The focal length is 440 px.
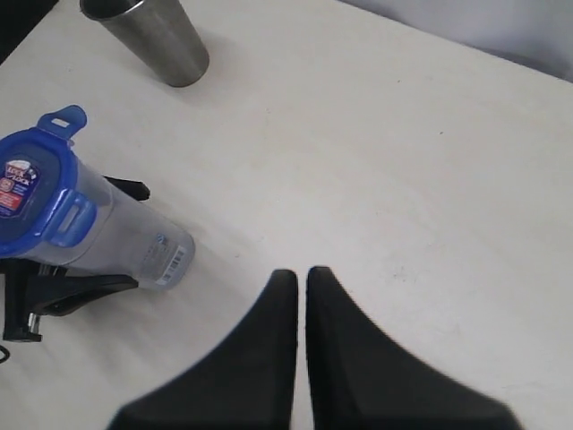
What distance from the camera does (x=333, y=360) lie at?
2.81 inches

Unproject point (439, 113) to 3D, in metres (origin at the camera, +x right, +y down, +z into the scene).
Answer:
(0.142, -0.078, 0.412)

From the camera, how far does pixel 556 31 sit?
36.4 cm

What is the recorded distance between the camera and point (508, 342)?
0.325 metres

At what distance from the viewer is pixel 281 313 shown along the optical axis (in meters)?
0.089

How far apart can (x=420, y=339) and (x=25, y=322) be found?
0.949 feet

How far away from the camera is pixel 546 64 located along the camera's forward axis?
15.69 inches

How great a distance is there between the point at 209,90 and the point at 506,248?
344 mm

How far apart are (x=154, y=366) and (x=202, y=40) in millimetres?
371

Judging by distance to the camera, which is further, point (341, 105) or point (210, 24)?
point (210, 24)

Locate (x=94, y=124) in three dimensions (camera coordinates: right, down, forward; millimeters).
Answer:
(-232, -90, 540)

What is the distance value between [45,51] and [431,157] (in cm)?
54.5

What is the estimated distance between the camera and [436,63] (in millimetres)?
433

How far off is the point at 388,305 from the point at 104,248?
222 millimetres

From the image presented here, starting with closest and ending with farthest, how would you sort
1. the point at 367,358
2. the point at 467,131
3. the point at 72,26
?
the point at 367,358 < the point at 467,131 < the point at 72,26

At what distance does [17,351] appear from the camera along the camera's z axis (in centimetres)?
44.7

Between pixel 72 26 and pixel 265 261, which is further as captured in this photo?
pixel 72 26

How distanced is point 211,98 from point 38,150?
253 millimetres

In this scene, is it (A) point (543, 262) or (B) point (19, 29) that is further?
(B) point (19, 29)

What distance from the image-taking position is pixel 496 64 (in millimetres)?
413

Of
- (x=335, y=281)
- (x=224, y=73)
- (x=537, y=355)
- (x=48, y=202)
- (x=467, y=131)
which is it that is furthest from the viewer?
(x=224, y=73)

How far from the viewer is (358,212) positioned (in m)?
0.398

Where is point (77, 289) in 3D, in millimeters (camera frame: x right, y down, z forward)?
(-151, 67, 323)
